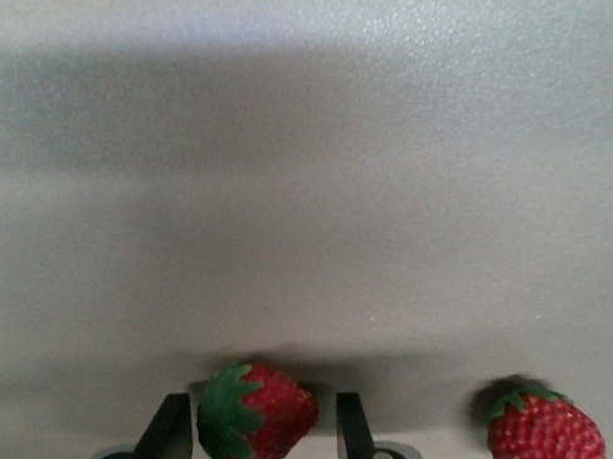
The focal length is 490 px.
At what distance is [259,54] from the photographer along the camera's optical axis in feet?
0.41

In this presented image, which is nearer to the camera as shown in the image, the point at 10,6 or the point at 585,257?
the point at 10,6

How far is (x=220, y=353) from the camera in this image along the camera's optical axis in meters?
0.15

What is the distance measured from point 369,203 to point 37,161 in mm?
93

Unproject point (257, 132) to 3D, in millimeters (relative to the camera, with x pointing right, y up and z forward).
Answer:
(-13, 26, 130)

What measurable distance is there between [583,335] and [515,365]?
0.073 ft

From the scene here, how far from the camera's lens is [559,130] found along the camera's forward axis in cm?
13.1

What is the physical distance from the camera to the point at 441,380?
0.15 metres

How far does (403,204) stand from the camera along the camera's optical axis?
0.450ft

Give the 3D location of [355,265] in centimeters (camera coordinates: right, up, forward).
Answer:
(1.4, -1.1, 14.3)

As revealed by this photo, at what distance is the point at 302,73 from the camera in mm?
126

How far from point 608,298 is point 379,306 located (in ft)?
0.23

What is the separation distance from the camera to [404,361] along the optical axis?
153 millimetres

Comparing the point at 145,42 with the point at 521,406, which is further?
the point at 521,406

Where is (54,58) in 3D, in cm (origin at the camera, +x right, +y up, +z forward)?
(-6.5, 4.4, 12.4)

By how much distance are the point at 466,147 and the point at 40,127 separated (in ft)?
0.38

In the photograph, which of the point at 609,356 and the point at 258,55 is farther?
the point at 609,356

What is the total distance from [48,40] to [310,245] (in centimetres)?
8.7

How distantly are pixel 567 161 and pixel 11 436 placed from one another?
19.5cm

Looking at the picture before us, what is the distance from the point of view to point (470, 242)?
141 mm

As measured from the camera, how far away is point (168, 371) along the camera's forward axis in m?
0.15
